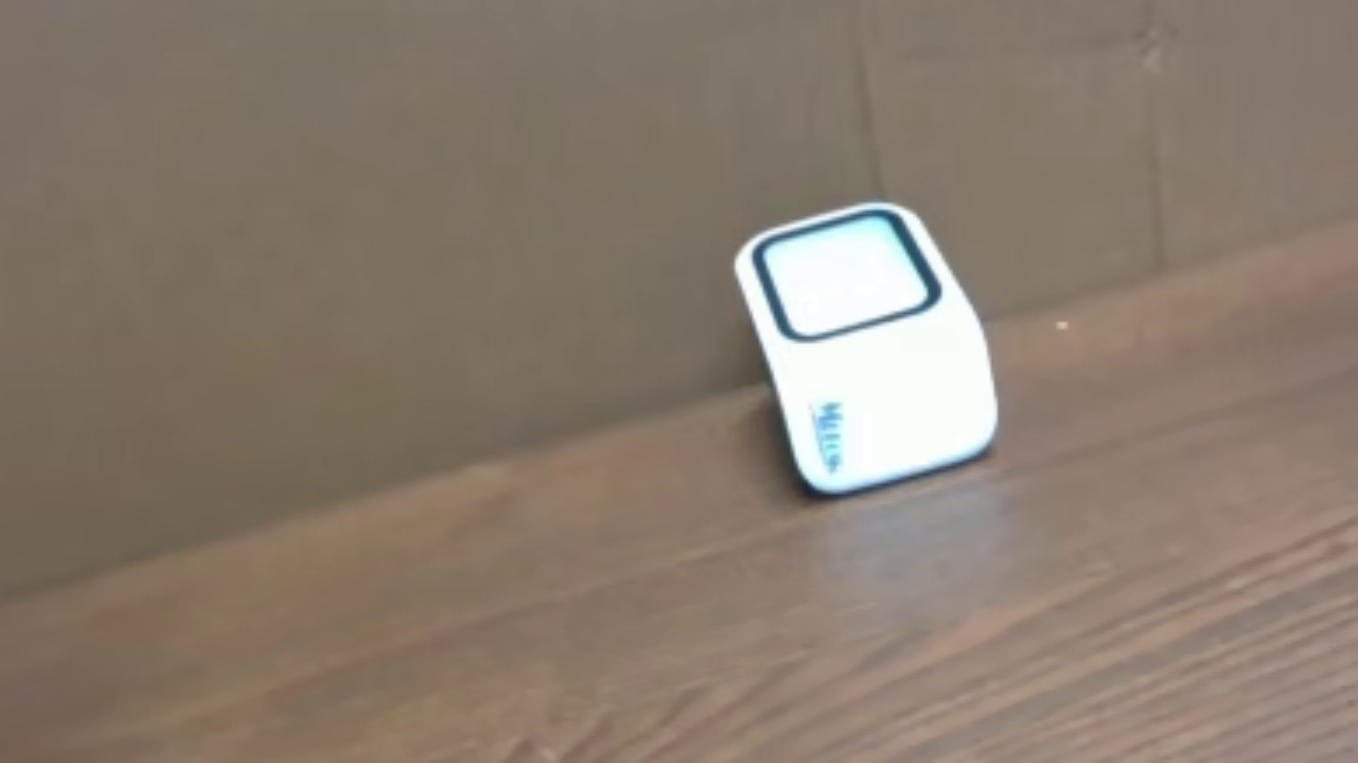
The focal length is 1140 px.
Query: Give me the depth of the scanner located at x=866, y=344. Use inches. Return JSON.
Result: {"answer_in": 18.8}
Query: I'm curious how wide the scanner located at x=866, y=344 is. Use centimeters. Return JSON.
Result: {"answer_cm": 8.8}
